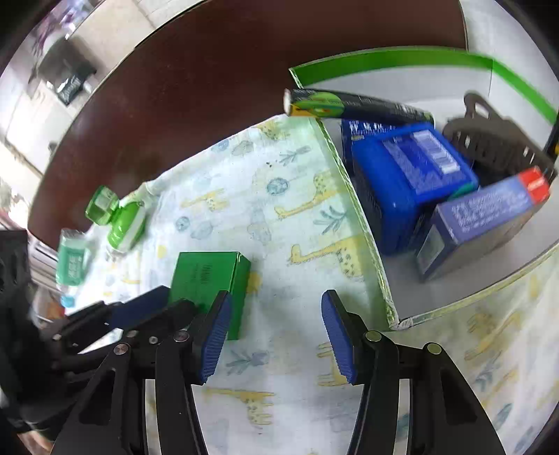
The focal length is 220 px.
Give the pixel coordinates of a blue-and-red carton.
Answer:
(489, 214)

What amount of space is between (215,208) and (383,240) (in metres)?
0.15

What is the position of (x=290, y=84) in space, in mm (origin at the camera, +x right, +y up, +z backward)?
(13, 150, -170)

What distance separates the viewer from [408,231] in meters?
0.09

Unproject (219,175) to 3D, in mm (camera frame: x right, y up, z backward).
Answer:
(-63, 69, -219)

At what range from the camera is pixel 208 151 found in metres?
0.21

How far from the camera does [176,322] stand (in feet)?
0.39

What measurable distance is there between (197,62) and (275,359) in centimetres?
24.6

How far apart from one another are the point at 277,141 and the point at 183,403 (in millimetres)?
221

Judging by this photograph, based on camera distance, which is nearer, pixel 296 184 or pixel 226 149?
pixel 296 184

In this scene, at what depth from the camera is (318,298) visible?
128mm

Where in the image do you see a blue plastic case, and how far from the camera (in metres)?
[409,182], 0.078 metres

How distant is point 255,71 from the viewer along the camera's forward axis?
0.15 meters

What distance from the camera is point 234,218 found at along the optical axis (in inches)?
7.20

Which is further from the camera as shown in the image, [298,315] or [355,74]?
[355,74]

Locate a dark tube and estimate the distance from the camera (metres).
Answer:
(356, 105), 0.087 metres

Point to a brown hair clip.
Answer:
(496, 147)

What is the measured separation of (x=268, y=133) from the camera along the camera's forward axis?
20.2 centimetres

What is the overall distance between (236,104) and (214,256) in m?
0.15

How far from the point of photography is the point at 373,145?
3.67 inches

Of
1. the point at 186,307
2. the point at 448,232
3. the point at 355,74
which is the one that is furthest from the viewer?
the point at 355,74
